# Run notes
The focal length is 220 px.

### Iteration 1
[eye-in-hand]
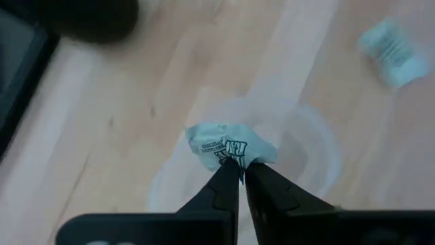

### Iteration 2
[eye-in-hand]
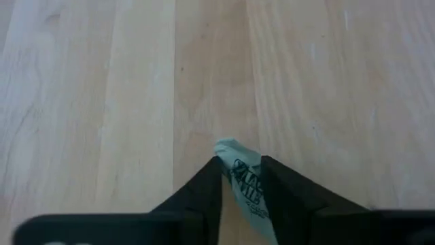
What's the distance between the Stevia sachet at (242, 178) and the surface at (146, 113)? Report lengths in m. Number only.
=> 0.069
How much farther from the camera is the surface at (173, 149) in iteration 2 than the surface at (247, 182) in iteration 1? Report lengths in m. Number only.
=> 0.024
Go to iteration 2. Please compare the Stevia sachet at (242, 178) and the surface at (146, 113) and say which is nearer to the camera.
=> Stevia sachet at (242, 178)
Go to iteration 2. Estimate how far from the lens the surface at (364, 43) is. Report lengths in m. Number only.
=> 0.116
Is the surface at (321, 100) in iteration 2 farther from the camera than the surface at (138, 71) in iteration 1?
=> no
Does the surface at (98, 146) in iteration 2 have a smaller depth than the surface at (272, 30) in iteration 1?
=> yes
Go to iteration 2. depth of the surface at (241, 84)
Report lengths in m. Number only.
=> 0.123
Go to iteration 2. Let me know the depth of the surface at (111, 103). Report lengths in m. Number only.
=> 0.136
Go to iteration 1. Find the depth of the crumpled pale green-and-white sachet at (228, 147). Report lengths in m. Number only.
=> 0.103
